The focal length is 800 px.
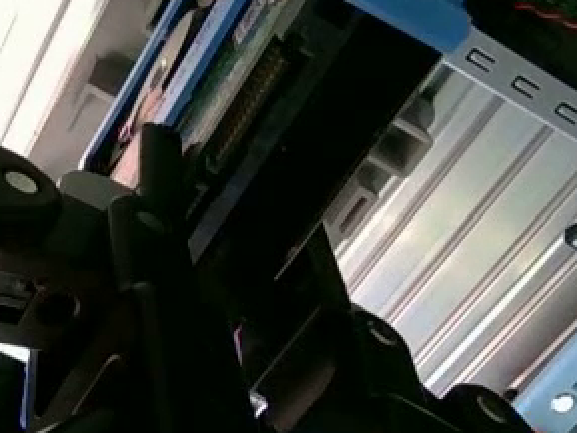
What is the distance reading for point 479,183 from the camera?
54.3 centimetres

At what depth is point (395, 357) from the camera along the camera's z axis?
126 millimetres

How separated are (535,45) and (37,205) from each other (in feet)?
0.91

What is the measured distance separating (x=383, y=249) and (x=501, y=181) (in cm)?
8.7

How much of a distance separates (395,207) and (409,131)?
0.268 ft

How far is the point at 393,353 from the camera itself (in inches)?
4.96

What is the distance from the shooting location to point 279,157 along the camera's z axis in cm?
12.9

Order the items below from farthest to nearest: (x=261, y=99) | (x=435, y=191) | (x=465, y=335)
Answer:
(x=465, y=335)
(x=435, y=191)
(x=261, y=99)

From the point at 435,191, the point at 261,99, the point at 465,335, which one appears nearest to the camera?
the point at 261,99

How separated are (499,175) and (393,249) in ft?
0.27

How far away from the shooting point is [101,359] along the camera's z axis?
0.10 m

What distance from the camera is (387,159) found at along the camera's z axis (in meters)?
0.48

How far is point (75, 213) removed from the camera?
0.374ft

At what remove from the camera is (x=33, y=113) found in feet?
1.60

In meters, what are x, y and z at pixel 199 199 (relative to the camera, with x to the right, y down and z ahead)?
(-0.015, -0.003, 0.132)

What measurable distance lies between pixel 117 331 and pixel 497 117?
18.03 inches

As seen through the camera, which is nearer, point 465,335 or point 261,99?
point 261,99

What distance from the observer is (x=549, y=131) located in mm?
532

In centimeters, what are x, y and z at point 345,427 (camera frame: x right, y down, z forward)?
(0.8, 2.9, 11.1)

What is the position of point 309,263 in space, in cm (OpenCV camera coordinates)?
(0.3, 0.8, 13.9)

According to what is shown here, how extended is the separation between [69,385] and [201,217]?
0.04m

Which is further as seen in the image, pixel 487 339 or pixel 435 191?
pixel 487 339

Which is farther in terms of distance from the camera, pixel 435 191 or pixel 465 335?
pixel 465 335
